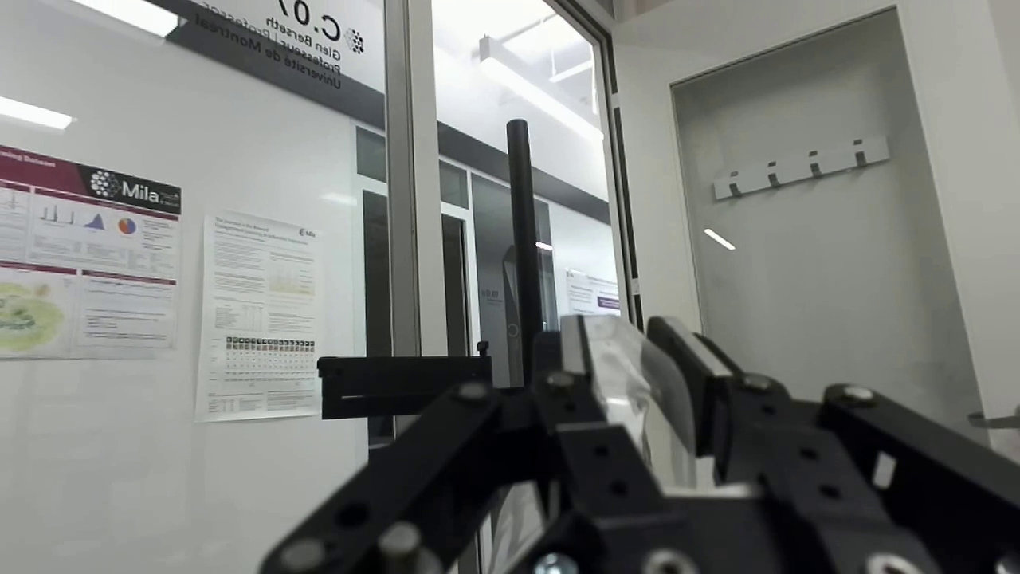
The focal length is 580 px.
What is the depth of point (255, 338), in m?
2.44
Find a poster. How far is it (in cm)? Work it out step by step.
Position in the image: (88, 258)
Endpoints: (90, 167), (90, 358)
Size in pixels = 358 - 167 = 191 px
Actual size: about 65.7 cm
Distance from the camera = focal length * actual size / size in pixels = 580 * 65.7 / 191 = 199.5 cm
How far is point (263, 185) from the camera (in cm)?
256.4
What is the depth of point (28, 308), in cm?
182.8
